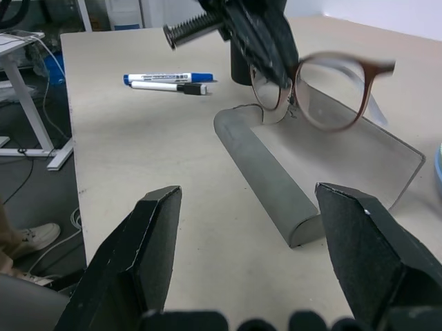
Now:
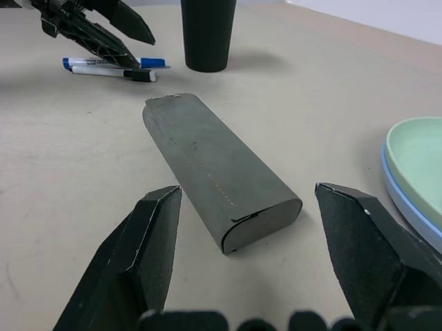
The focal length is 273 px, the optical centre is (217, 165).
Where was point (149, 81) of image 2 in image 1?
[200, 94]
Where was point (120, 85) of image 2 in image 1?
[174, 98]
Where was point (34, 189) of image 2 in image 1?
[110, 189]
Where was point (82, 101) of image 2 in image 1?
[142, 112]
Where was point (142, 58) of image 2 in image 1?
[192, 73]
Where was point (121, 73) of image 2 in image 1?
[175, 87]
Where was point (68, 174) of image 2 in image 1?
[137, 177]
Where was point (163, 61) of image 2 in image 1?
[211, 75]
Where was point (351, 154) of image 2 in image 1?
hidden
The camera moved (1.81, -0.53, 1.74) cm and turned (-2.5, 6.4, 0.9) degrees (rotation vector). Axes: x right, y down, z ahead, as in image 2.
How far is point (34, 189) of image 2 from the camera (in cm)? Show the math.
In image 1: (110, 189)
Lens distortion: small
Without the rotation = (110, 189) rotated by (2.5, -6.4, -0.9) degrees = (74, 180)
Disparity in x = 74 − 34 = 40 px
Pixels from centre = 74 − 217 = -143 px
Depth = (focal length × move right − pixels from centre × move ahead) ÷ disparity = (273 × 1.81 − (-143) × 1.74) ÷ 40 = (494.13 − (-248.82)) ÷ 40 = 742.95 ÷ 40 = 18.6 cm
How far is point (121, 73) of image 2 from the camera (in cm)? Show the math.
In image 1: (175, 87)
Lens distortion: small
Without the rotation = (175, 87) rotated by (2.5, -6.4, -0.9) degrees = (141, 73)
Disparity in x = 141 − 121 = 20 px
Pixels from centre = 141 − 217 = -76 px
Depth = (focal length × move right − pixels from centre × move ahead) ÷ disparity = (273 × 1.81 − (-76) × 1.74) ÷ 20 = (494.13 − (-132.24)) ÷ 20 = 626.37 ÷ 20 = 31.3 cm
